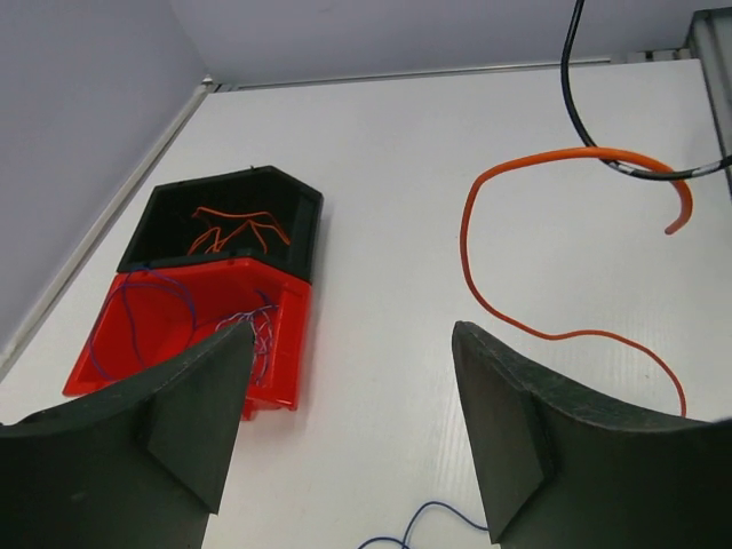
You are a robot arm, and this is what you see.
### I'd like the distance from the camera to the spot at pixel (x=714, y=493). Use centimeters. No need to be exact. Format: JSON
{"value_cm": 4}

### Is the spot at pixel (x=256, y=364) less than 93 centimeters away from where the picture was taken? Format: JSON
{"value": true}

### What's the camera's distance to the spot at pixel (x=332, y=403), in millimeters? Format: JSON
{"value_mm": 378}

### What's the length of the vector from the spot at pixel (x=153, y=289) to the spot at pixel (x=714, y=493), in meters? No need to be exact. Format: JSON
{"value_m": 0.44}

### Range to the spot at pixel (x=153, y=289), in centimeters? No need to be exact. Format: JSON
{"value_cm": 42}

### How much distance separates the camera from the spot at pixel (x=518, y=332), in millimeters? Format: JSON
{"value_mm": 376}

